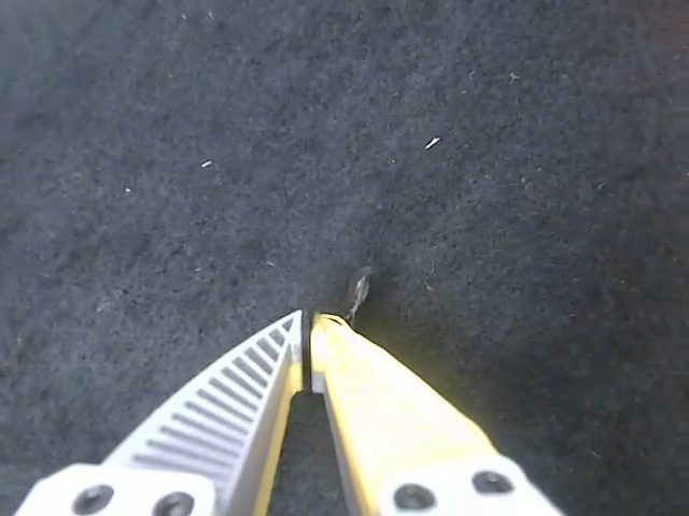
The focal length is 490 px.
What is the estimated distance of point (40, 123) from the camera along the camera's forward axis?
0.147 meters

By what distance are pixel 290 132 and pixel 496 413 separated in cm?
10.2

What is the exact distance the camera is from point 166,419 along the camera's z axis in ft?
0.292

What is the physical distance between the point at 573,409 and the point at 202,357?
4.23 inches

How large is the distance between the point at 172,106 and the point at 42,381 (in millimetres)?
89

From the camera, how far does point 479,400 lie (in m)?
0.141

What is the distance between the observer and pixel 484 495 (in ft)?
0.234

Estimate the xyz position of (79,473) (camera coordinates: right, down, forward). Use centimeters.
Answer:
(-3.7, 3.3, 7.2)

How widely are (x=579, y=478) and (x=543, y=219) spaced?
0.246 feet

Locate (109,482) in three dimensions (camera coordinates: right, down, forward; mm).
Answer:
(-32, 33, 71)

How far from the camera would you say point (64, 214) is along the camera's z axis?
145 mm

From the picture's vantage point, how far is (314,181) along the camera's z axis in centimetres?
14.5

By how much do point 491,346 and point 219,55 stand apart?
11.8cm

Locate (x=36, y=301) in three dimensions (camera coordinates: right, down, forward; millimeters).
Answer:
(-86, 15, 143)

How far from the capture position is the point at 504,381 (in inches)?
5.58

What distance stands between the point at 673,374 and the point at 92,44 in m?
0.198

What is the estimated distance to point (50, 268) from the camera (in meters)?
0.144

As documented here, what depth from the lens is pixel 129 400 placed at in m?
0.142
